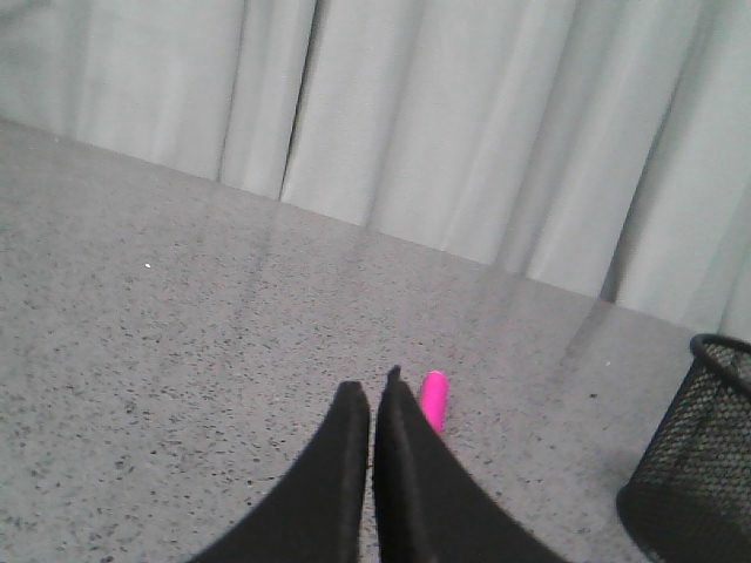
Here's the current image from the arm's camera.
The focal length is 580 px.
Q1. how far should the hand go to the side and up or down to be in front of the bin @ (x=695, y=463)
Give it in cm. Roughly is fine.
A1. About 15 cm to the right and 11 cm down.

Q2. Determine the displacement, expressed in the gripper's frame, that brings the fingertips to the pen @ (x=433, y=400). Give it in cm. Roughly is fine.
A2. The TCP reaches the pen @ (x=433, y=400) after a tool-frame translation of 3 cm to the right, 11 cm down and 17 cm forward.

